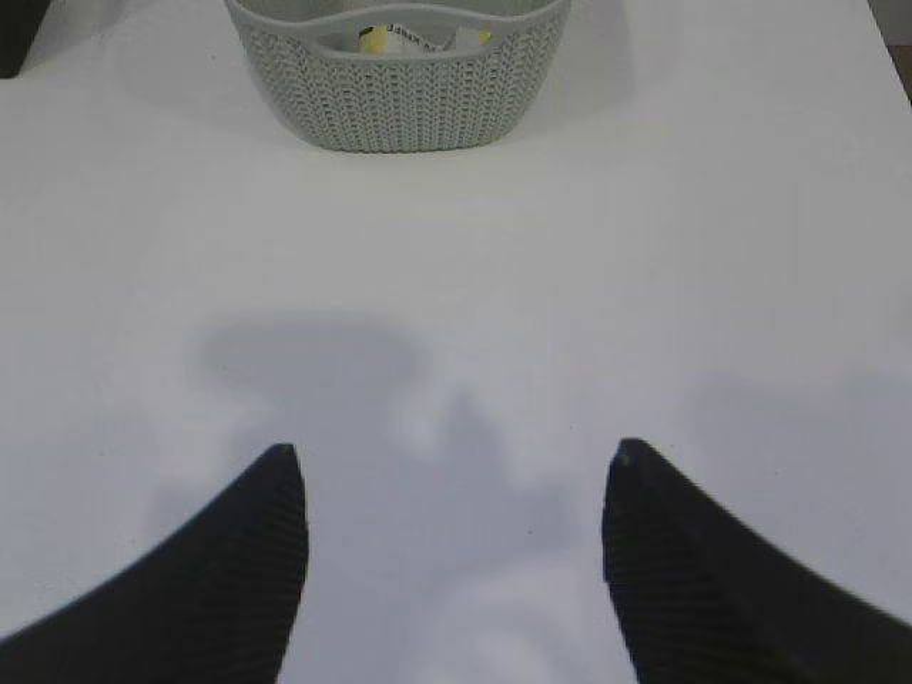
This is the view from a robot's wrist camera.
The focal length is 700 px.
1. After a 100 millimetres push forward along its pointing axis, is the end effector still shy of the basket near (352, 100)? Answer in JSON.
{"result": true}
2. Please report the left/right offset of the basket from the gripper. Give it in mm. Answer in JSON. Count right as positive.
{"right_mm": -40}
